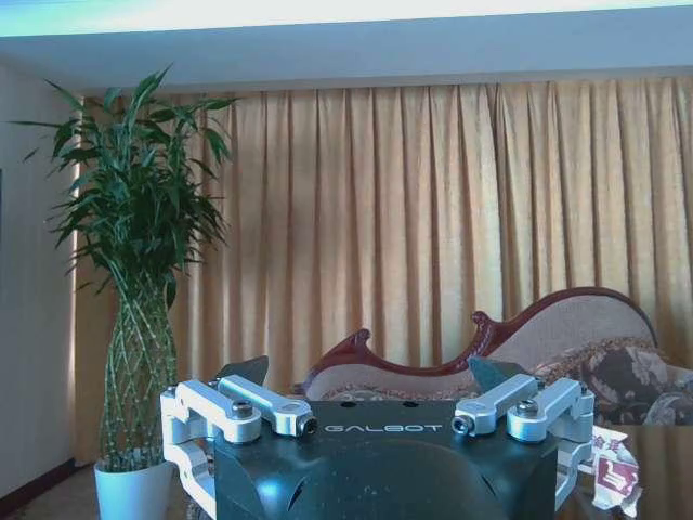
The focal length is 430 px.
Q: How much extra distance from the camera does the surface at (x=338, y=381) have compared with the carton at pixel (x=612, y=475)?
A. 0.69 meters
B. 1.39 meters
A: B. 1.39 meters
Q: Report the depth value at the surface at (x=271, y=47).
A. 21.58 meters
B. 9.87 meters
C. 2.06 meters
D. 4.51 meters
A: C. 2.06 meters
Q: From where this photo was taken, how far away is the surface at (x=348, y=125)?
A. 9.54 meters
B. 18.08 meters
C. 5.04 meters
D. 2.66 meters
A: D. 2.66 meters
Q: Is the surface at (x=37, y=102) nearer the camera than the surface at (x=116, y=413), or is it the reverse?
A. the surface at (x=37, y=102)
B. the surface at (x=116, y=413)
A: B. the surface at (x=116, y=413)
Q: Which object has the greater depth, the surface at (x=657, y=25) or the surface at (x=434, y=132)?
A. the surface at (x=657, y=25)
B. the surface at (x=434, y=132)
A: B. the surface at (x=434, y=132)
